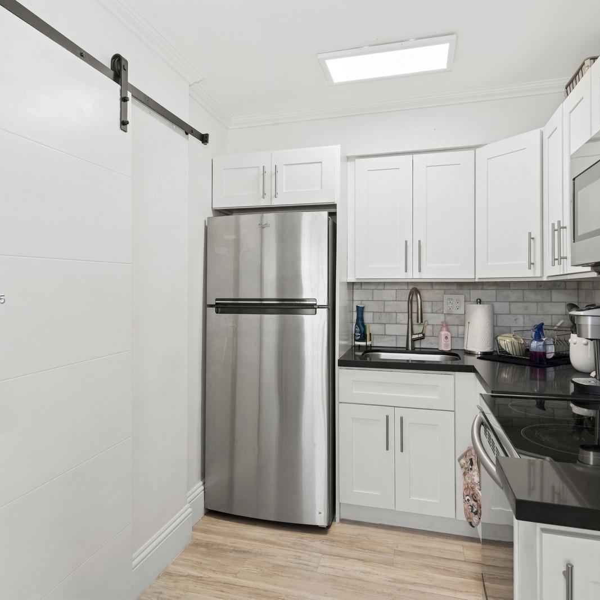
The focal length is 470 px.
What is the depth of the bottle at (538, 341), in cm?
241.7
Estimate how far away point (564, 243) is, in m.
1.982
